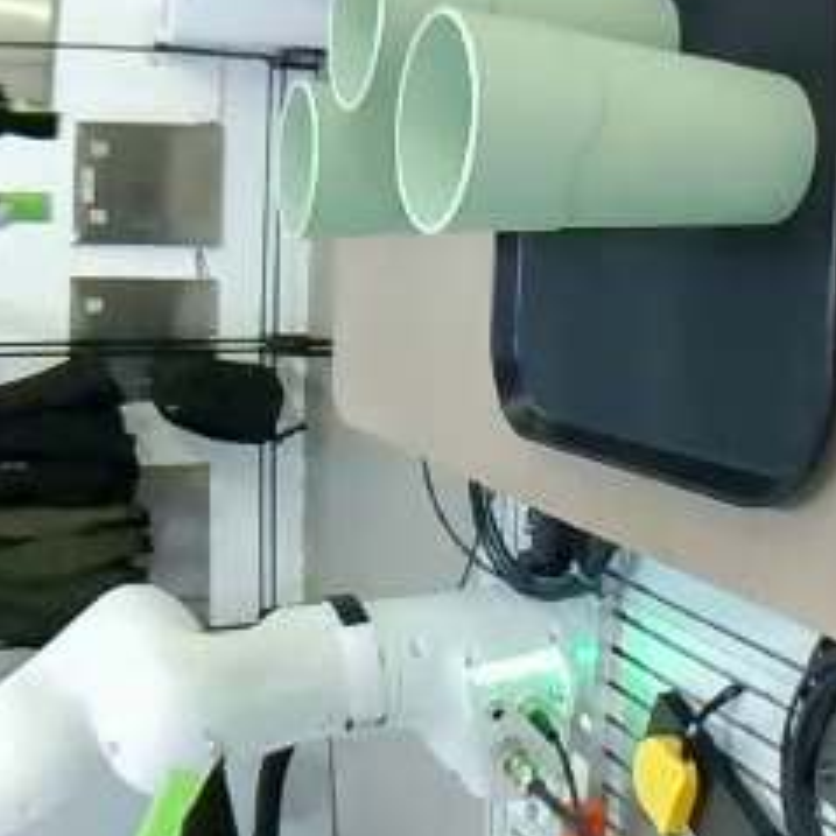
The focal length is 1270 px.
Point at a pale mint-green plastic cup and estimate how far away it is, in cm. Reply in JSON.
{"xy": [533, 127], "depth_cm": 44.7}
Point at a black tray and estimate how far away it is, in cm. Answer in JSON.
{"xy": [673, 355], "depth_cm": 62.4}
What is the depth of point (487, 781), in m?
1.039
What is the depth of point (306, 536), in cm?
454.9
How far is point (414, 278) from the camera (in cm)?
97.2
